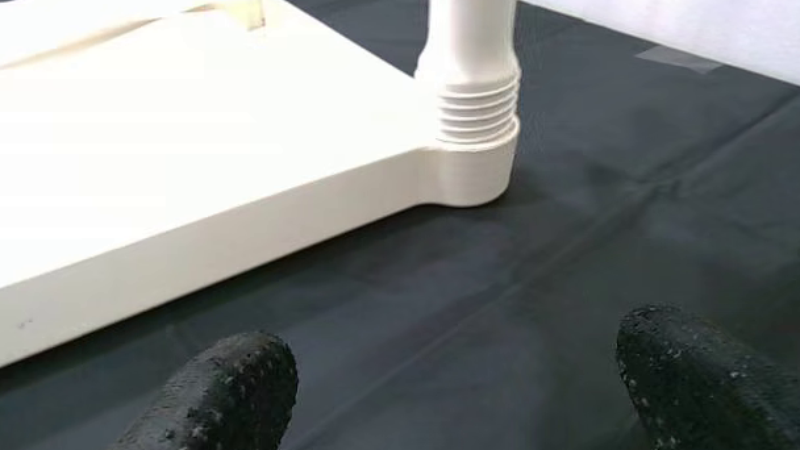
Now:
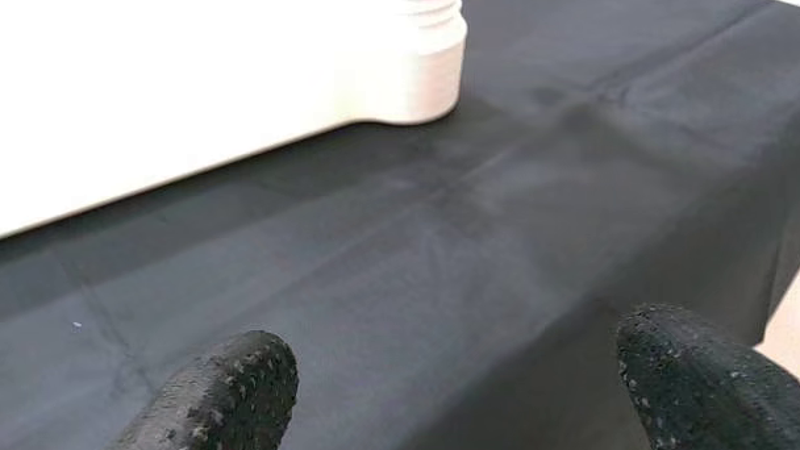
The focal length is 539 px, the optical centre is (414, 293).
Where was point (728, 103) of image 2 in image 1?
[775, 198]
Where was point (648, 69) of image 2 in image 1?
[694, 161]
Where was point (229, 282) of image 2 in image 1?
[312, 368]
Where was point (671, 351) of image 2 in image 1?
on the gripper
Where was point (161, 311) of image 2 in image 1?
hidden
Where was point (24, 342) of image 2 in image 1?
hidden
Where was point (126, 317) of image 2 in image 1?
hidden
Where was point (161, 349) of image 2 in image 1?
hidden
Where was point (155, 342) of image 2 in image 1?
hidden
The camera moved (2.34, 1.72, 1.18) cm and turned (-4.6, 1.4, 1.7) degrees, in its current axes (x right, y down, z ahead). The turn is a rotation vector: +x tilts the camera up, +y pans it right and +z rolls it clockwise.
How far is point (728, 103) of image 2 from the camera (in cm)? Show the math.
Match in image 1: (775, 198)
Lens distortion: small
Without the rotation = (775, 198) rotated by (4.6, -1.4, -1.7) degrees = (759, 144)
Shift in y = 144 - 103 = 41 px
Pixels from centre = 144 - 293 = -149 px
Depth = (focal length * move down - pixels from centre * move ahead) / shift = (539 * 1.72 - (-149) * 1.18) / 41 = (927.08 - (-175.82)) / 41 = 1102.9 / 41 = 26.9 cm
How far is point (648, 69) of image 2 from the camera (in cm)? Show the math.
Match in image 1: (694, 161)
Lens distortion: small
Without the rotation = (694, 161) rotated by (4.6, -1.4, -1.7) degrees = (679, 108)
Shift in y = 108 - 69 = 39 px
Pixels from centre = 108 - 293 = -185 px
Depth = (focal length * move down - pixels from centre * move ahead) / shift = (539 * 1.72 - (-185) * 1.18) / 39 = (927.08 - (-218.3)) / 39 = 1145.38 / 39 = 29.4 cm
